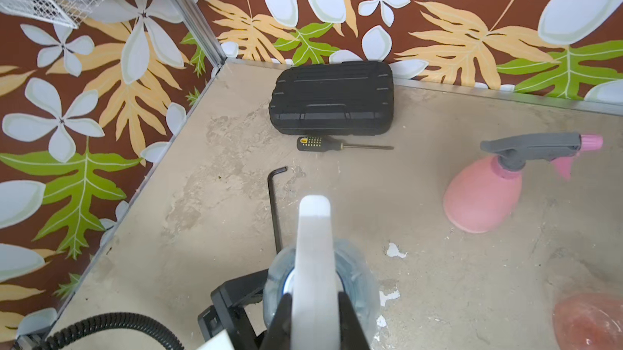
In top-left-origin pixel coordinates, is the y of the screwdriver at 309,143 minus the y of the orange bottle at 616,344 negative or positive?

negative

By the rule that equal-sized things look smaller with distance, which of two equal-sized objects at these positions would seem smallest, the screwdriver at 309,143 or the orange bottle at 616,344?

the screwdriver

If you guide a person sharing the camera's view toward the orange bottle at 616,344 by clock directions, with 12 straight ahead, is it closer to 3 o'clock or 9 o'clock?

3 o'clock

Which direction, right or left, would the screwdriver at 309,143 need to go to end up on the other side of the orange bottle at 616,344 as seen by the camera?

right

